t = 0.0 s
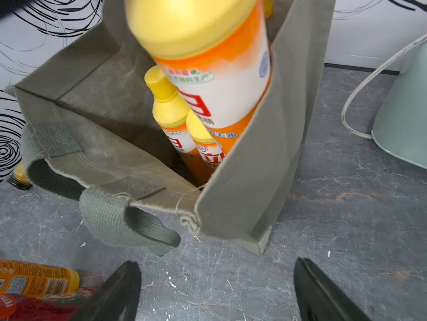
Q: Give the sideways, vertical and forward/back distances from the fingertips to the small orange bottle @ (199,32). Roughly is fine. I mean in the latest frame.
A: left: 7 mm; up: 91 mm; forward: 26 mm
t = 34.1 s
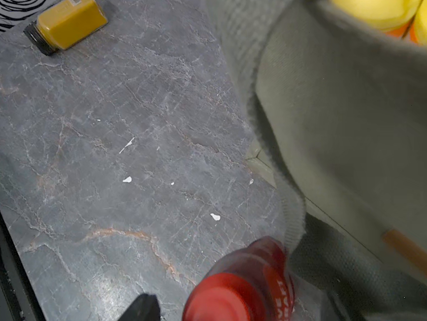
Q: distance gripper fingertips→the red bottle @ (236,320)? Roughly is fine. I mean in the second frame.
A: 8 mm
